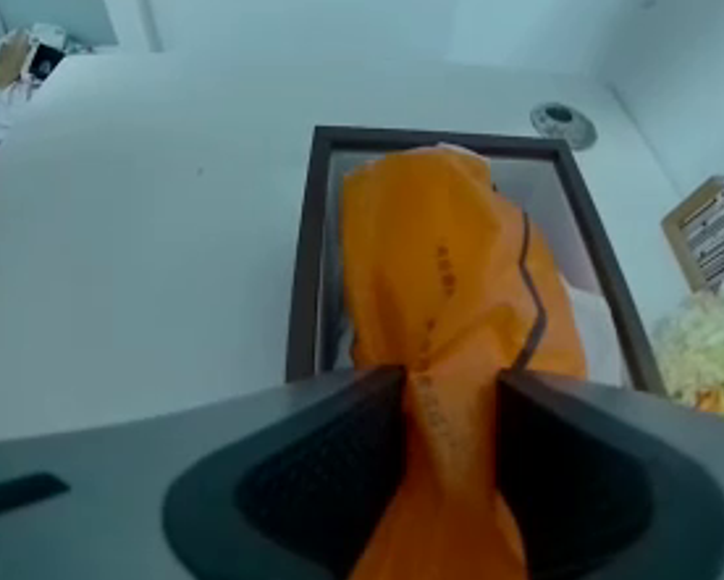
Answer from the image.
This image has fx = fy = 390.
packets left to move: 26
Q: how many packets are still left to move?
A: 26 packets
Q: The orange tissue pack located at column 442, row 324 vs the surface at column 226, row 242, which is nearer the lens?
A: orange tissue pack located at column 442, row 324
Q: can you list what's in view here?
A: there's a dark-edged open box, an orange packet held by a gripper, a white table, a round metallic thing near the back and a pale bunched-up thing on the right.
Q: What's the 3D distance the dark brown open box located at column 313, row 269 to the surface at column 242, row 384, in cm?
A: 11.1
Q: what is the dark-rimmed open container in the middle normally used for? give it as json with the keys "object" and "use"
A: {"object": "open box", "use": "holding or storing things"}
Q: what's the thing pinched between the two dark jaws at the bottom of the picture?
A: an orange plastic packet
